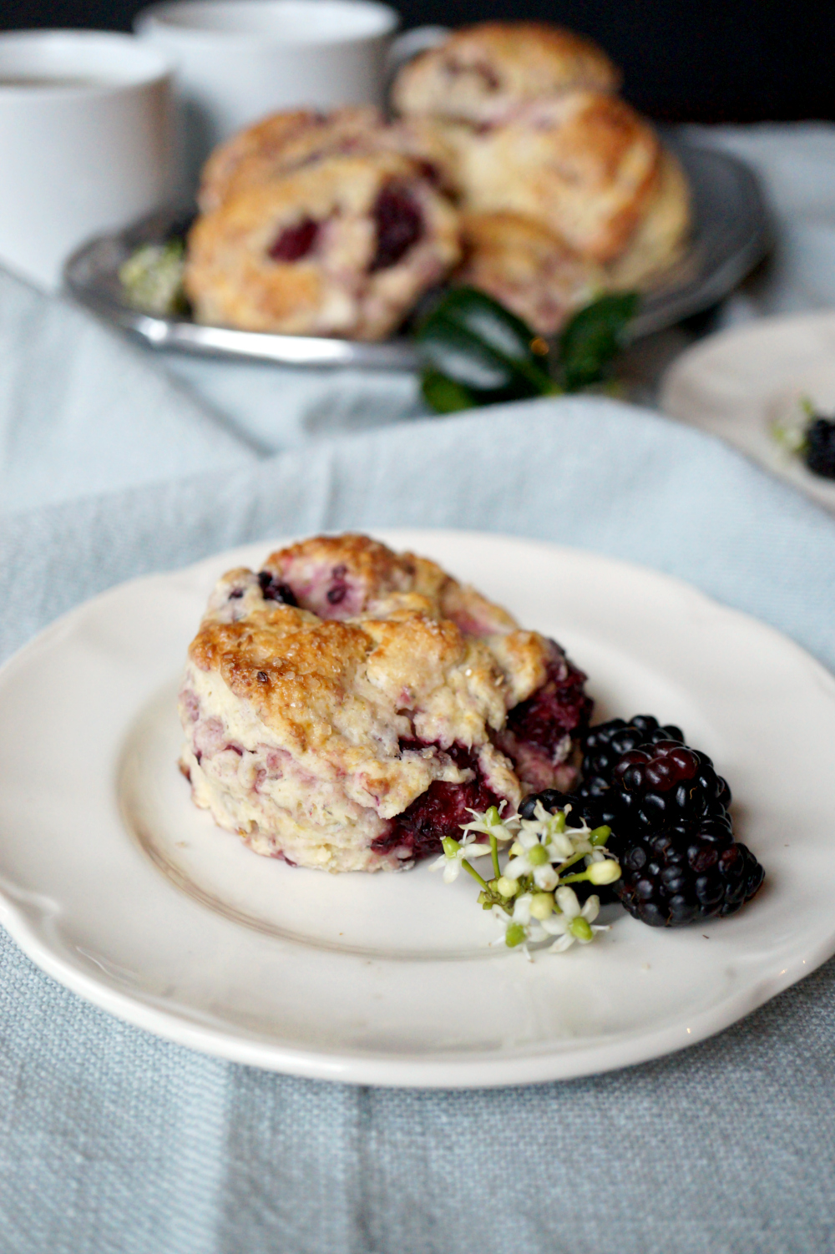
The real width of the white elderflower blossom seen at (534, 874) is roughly three centimetres.
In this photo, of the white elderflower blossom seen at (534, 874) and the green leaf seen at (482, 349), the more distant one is the green leaf.
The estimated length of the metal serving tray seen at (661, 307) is twenty-five centimetres.
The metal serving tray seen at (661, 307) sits sixty-three centimetres from the camera.
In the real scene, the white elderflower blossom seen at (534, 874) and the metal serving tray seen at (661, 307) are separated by thirty-one centimetres, point to point.
